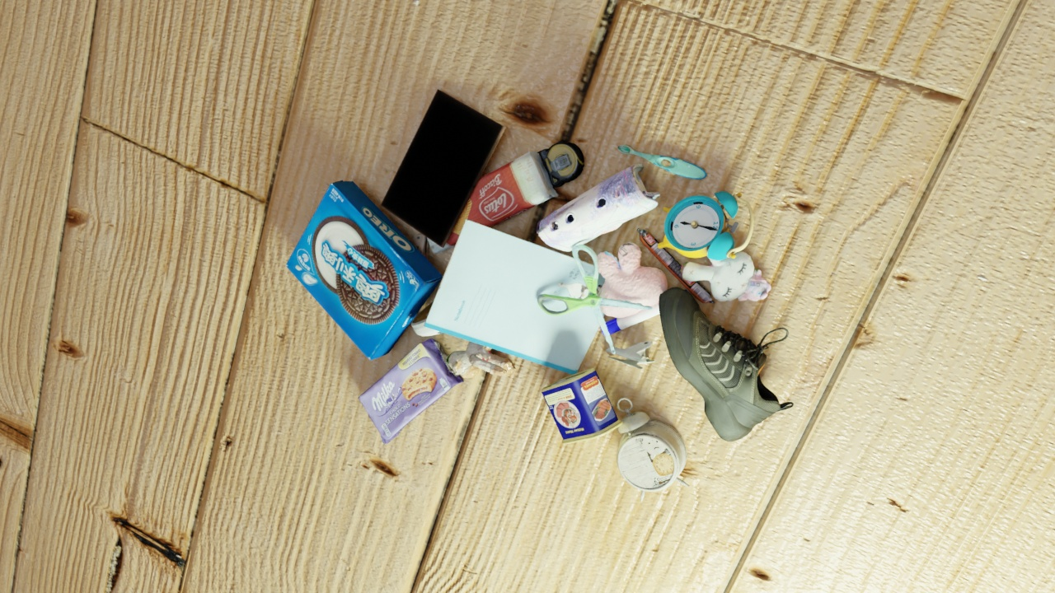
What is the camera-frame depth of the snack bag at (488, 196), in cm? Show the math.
Edge pixels: (429, 243), (552, 183)
Actual size across the view ≈ 21.4 cm
Size in the image = √((552 − 429)² + (243 − 183)²) = 137 px
Focal length ≈ 760 px
Distance from the camera = focal length × actual size ÷ size in the image = 760 × 21.4 ÷ 137 = 118.7 cm
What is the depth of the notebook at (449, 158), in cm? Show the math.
Edge pixels: (473, 108), (413, 229)
Actual size across the view ≈ 21.2 cm
Size in the image = √((473 − 413)² + (229 − 108)²) = 135 px
Distance from the camera = focal length × actual size ÷ size in the image = 760 × 21.2 ÷ 135 = 119.3 cm
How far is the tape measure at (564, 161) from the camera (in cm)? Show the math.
Edge pixels: (545, 170), (582, 152)
Actual size across the view ≈ 6.1 cm
Size in the image = √((582 − 545)² + (170 − 152)²) = 41 px
Distance from the camera = focal length × actual size ÷ size in the image = 760 × 6.1 ÷ 41 = 113.1 cm
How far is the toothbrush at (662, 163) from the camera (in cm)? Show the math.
Edge pixels: (617, 149), (706, 174)
Actual size across the view ≈ 13.2 cm
Size in the image = √((706 − 617)² + (174 − 149)²) = 92 px
Distance from the camera = focal length × actual size ÷ size in the image = 760 × 13.2 ÷ 92 = 109.0 cm
